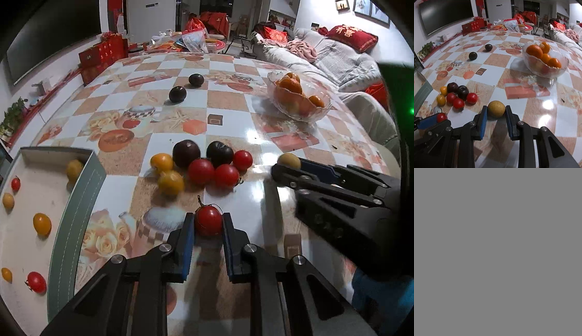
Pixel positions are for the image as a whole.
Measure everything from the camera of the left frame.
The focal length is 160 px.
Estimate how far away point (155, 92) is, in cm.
24.5
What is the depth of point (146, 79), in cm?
28.0
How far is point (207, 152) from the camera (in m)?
0.151
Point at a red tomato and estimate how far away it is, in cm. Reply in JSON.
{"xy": [208, 223], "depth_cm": 11.0}
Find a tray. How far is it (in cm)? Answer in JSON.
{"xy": [78, 201], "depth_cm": 10.0}
